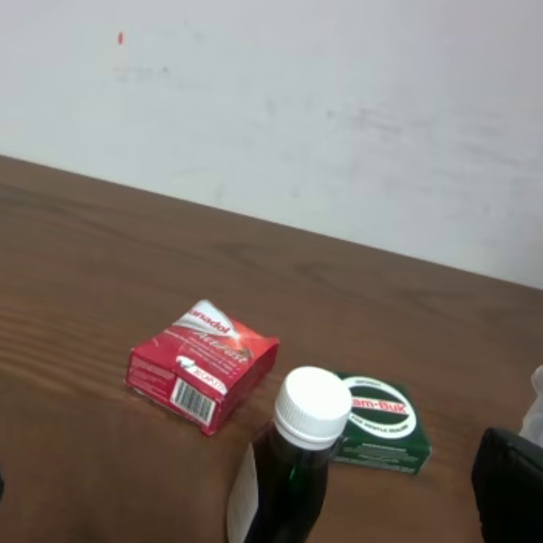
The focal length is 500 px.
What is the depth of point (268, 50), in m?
0.526
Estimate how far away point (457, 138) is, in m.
0.541
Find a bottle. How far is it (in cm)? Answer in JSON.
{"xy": [280, 481], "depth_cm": 21.4}
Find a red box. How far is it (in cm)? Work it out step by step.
Pixel: (198, 365)
Opposite edges: (158, 334), (249, 391)
Size in pixels = sqrt((249 - 158)^2 + (391 - 334)^2) = 107 px
True size ≈ 7.1 cm
Depth = focal length * true size / size in pixels = 500 * 7.1 / 107 = 33.2 cm
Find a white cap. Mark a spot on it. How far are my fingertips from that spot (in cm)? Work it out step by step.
Where the fingertips would meet: pixel (220, 457), depth ≈ 9.5 cm
White cap: pixel (316, 396), depth ≈ 20.4 cm
Ahead = object depth - fingertip depth = 20.4 - 9.5 = 10.9 cm
Right of the fingertips ≈ 3.8 cm
Down from the fingertips ≈ 1.4 cm
Distance = sqrt(ahead^2 + right^2 + down^2) = sqrt(10.9^2 + 3.8^2 + 1.4^2) = 11.6 cm
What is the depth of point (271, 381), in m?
0.378
